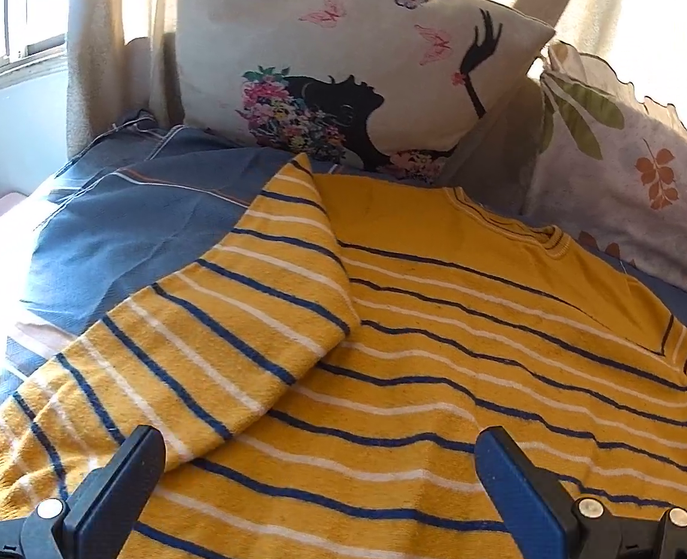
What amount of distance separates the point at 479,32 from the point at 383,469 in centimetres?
35.9

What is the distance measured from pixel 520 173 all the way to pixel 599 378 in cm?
30.1

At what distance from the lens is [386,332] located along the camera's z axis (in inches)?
9.36

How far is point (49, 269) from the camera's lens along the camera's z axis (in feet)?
0.795

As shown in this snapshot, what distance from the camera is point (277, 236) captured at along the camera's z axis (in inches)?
10.16

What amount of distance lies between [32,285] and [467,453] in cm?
33.8

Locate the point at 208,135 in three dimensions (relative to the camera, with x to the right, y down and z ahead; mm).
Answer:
(-164, -183, 414)

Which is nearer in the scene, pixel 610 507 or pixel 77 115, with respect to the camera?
pixel 610 507

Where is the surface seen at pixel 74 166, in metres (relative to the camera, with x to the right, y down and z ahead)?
(-0.346, -0.160, 0.373)

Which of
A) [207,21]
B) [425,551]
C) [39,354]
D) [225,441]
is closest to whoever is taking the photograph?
[425,551]

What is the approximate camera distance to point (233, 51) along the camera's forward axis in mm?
319

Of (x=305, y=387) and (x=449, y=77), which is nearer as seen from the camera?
(x=305, y=387)

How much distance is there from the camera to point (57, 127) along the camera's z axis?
558 mm

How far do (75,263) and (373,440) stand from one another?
0.896 ft

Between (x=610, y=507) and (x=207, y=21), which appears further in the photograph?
(x=207, y=21)

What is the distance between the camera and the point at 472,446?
0.547ft

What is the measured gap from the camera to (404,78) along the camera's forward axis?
32.0cm

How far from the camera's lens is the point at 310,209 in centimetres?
26.9

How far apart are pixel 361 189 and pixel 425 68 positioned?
14.4 centimetres

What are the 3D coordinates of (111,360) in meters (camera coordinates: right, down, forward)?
(-0.139, 0.046, 0.185)

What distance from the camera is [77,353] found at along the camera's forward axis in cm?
18.4

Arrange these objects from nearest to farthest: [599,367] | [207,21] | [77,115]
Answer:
1. [599,367]
2. [207,21]
3. [77,115]

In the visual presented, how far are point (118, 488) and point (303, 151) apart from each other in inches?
16.12
